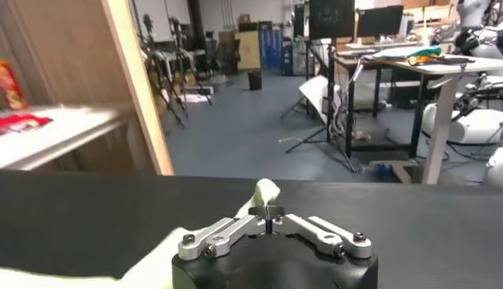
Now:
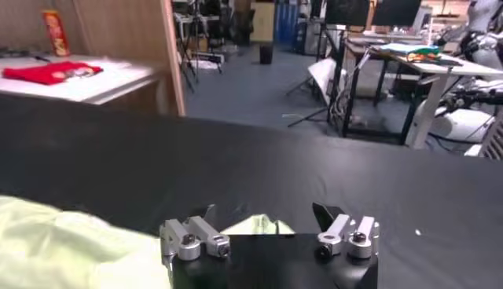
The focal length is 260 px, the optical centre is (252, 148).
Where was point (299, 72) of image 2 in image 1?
[291, 93]
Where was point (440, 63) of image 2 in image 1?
[448, 62]
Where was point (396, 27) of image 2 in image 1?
[382, 36]
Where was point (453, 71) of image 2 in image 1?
[467, 68]
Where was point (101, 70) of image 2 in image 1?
[50, 120]
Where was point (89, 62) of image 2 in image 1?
[39, 113]
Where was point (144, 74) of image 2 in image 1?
[104, 118]
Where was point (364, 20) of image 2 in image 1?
[352, 31]
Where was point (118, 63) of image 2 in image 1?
[75, 110]
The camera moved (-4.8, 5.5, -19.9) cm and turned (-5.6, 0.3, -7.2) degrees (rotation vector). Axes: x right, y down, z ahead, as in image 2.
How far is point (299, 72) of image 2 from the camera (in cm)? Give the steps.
In image 1: (291, 93)
Lens distortion: small
Corrected for the turn = (291, 93) rotated by (5.6, -0.3, 7.2) degrees = (299, 71)
Parallax in y = 71 - 72 = -1 px, too small to triangulate
Depth ≈ 451.8 cm
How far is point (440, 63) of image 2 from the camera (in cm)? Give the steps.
In image 1: (448, 62)
Lens distortion: small
Corrected for the turn = (448, 62) rotated by (5.6, -0.3, 7.2) degrees = (463, 60)
Parallax in x = 463 - 440 = 23 px
Pixels from centre = 463 - 252 = 211 px
Depth = (focal length × move right - pixels from centre × move ahead) / parallax = (260 × (-4.8) - 211 × (-19.9)) / 23 = (-1248 - (-4198.9)) / 23 = 2950.9 / 23 = 128.3 cm
